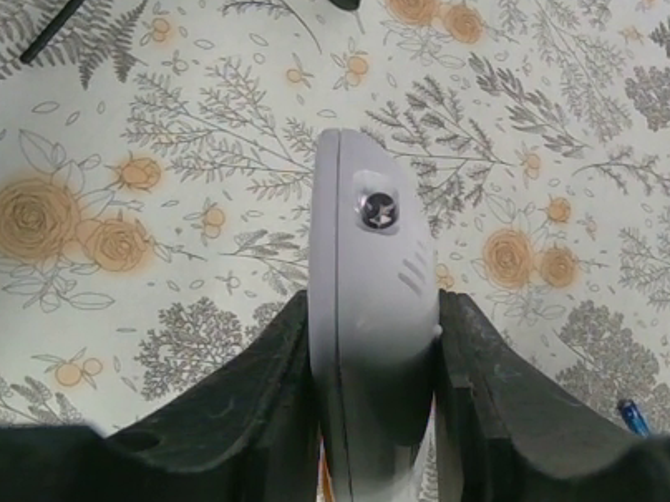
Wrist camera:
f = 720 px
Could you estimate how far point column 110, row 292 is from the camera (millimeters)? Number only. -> 371
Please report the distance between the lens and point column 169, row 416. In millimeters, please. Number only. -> 86
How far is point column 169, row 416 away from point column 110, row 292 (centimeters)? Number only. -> 29.9
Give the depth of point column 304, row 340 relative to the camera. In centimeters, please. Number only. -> 11.6
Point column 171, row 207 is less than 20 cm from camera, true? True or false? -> False.
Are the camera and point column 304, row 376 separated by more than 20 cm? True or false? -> False.
